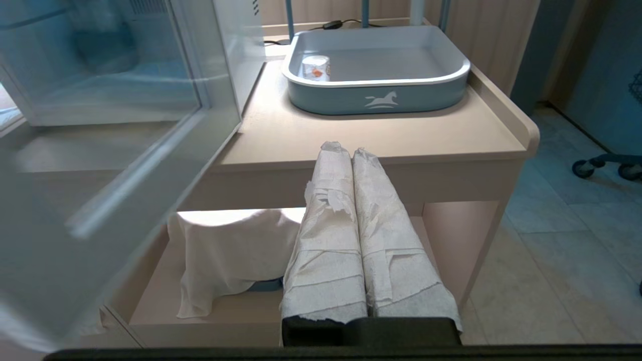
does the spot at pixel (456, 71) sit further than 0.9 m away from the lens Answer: No.
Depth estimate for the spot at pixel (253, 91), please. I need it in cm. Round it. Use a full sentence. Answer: The spot at pixel (253, 91) lies at roughly 66 cm from the camera.
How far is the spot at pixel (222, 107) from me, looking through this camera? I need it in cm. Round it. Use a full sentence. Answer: The distance between the lens and the spot at pixel (222, 107) is 51 cm.
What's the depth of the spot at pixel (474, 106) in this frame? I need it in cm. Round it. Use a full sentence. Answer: From the lens, the spot at pixel (474, 106) is about 57 cm away.
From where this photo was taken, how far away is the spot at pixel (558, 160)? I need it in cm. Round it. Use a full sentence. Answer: The z-distance from the camera to the spot at pixel (558, 160) is 181 cm.
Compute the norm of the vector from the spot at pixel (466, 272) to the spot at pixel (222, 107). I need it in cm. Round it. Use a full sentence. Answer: The real-world distance between the spot at pixel (466, 272) and the spot at pixel (222, 107) is approximately 59 cm.
